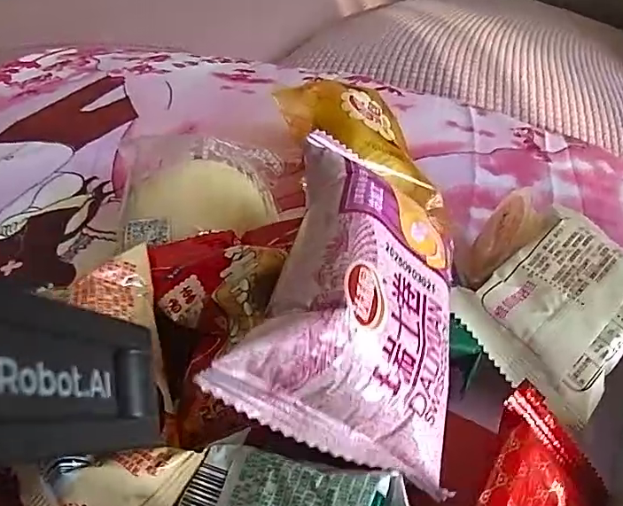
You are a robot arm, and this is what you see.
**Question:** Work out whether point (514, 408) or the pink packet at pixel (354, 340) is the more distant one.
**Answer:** point (514, 408)

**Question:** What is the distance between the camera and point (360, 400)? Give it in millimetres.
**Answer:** ~115 millimetres

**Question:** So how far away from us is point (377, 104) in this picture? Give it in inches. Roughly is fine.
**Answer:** ~11 inches

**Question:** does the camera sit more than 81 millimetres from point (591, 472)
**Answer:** yes

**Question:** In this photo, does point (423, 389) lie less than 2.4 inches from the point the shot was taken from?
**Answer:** no

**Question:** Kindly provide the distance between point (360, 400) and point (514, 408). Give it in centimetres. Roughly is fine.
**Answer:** ~5 centimetres

